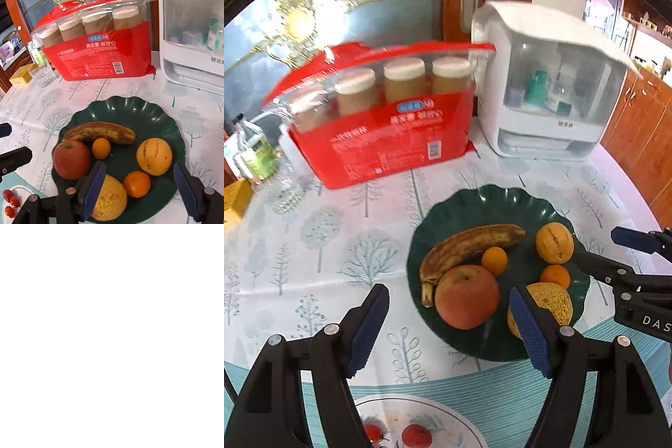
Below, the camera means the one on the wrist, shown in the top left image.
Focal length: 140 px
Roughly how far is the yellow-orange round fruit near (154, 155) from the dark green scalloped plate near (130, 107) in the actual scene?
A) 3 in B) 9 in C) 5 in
C
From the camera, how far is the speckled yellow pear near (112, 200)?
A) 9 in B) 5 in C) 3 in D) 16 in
B
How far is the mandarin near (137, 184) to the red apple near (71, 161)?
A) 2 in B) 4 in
B
